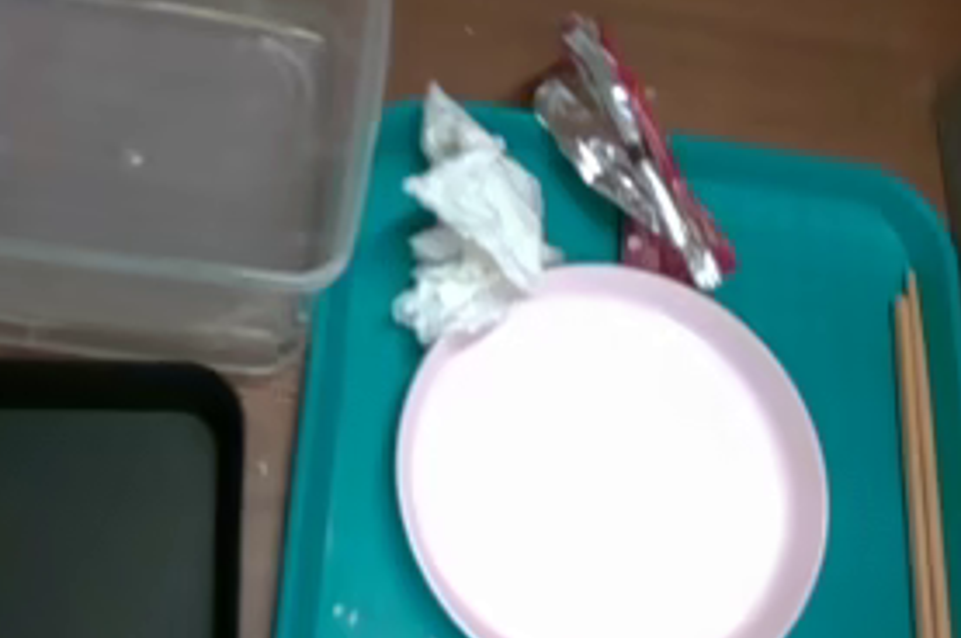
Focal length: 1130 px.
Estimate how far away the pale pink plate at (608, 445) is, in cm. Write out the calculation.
Real span ≈ 18.2 cm
Edges: (446, 604), (788, 380)
Span in pixels = sqrt((788 - 446)^2 + (604 - 380)^2) = 409 px
Distance from the camera = focal length * real span / span in pixels = 1130 * 18.2 / 409 = 50.3 cm
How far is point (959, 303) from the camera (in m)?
0.534
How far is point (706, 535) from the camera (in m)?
0.486
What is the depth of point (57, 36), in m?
0.529
